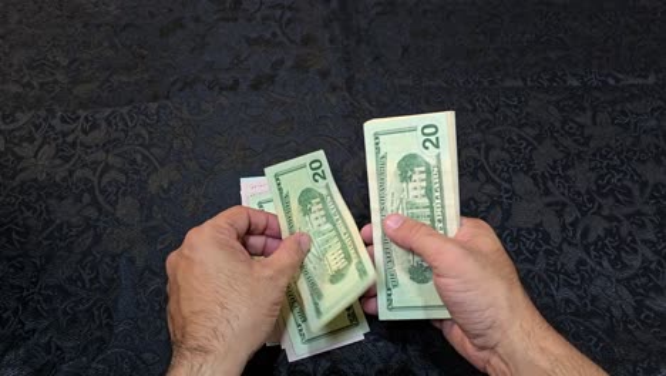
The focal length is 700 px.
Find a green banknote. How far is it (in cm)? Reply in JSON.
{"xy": [416, 197], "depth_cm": 53.2}
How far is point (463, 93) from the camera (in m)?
0.624
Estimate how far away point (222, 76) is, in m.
0.632
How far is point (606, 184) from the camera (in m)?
0.588
